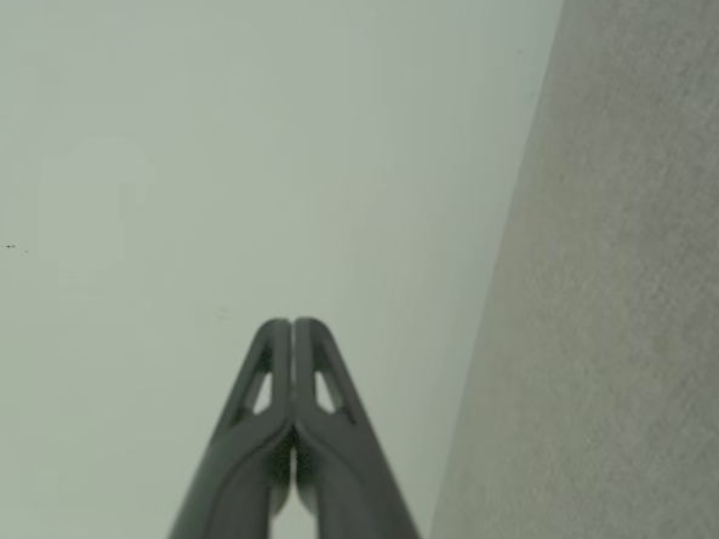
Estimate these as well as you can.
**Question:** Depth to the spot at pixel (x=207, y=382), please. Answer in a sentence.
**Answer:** Relative to the camera, the spot at pixel (x=207, y=382) sits at a depth of 75.3 cm.

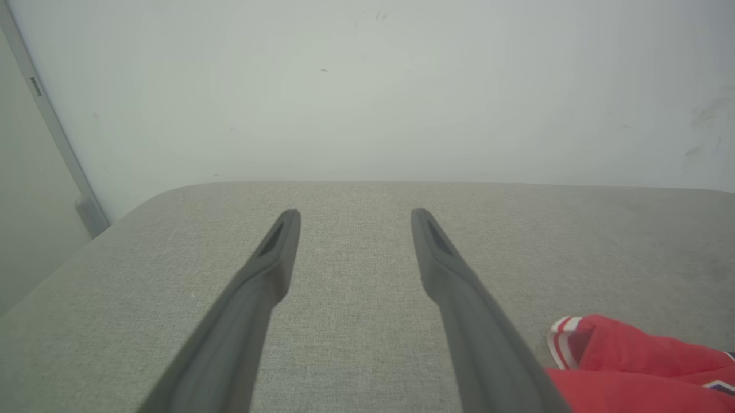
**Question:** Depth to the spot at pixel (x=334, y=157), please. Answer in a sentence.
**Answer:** Relative to the camera, the spot at pixel (x=334, y=157) sits at a depth of 64.2 cm.

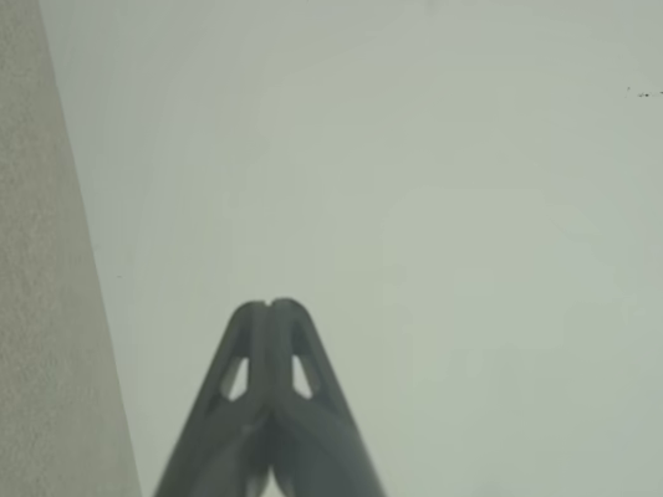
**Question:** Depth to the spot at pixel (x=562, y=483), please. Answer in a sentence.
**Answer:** Relative to the camera, the spot at pixel (x=562, y=483) sits at a depth of 90.2 cm.

